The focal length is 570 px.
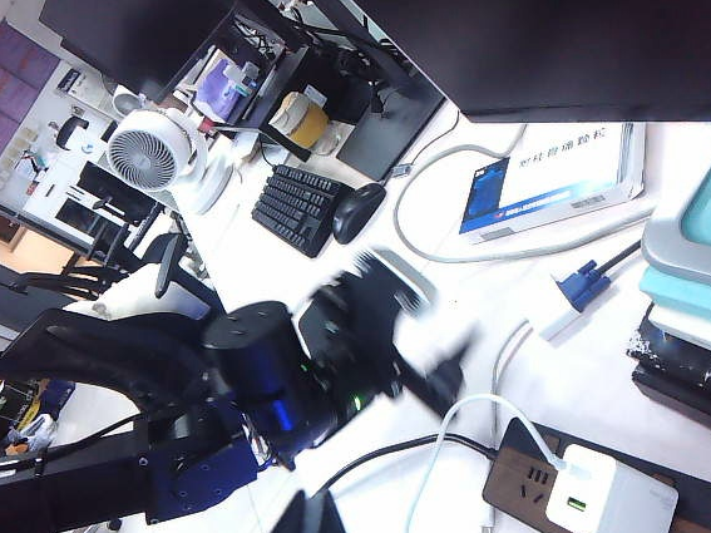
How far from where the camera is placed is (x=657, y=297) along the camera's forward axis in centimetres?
34.8

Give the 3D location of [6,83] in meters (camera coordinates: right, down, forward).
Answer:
(-3.318, -1.742, 5.543)

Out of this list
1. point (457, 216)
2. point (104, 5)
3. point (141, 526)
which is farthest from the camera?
point (141, 526)

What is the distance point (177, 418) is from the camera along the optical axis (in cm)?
41.1

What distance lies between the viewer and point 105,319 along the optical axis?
6.080 ft

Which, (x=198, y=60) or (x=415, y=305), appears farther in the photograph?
(x=198, y=60)

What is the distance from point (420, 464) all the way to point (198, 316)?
1559 millimetres

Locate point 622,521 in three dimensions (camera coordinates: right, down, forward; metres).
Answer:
(0.144, 0.138, 0.304)

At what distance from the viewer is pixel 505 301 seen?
1.864 ft

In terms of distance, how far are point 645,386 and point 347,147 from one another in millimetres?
767

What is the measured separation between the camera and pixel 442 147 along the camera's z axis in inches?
32.28

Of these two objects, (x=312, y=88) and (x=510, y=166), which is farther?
(x=312, y=88)

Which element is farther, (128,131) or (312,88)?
(128,131)

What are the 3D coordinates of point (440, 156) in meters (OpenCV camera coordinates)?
(0.120, -0.156, 0.805)

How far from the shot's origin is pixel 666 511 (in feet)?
1.065

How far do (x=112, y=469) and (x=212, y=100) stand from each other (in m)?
1.140

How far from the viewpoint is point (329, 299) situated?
1.523 feet

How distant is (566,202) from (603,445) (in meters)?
0.235

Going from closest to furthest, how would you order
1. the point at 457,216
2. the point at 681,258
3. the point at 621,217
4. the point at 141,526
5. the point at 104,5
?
the point at 681,258, the point at 621,217, the point at 457,216, the point at 104,5, the point at 141,526

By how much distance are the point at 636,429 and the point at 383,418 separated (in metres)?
0.281

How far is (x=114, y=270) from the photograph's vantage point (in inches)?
116.13

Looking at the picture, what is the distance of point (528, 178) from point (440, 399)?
28.5cm

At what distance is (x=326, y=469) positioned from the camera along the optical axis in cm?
65.1
